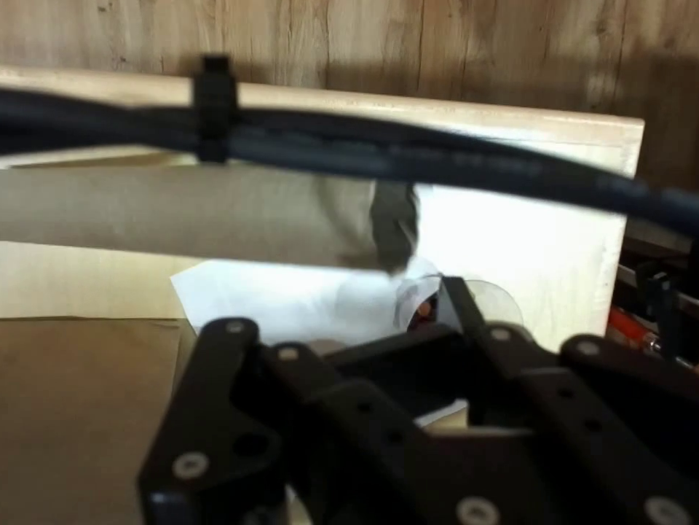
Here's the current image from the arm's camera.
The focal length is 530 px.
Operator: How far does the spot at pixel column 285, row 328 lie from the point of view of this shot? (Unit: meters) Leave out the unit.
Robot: 0.400
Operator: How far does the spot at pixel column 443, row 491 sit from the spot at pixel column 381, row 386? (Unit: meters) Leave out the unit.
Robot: 0.047
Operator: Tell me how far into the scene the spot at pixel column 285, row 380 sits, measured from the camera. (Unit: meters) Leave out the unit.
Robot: 0.107
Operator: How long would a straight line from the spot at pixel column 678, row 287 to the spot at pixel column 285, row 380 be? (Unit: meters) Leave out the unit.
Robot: 0.526
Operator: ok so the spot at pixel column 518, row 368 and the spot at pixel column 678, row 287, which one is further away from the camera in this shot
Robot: spot at pixel column 678, row 287
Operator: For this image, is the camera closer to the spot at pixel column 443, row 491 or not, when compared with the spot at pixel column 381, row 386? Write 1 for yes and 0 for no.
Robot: 1
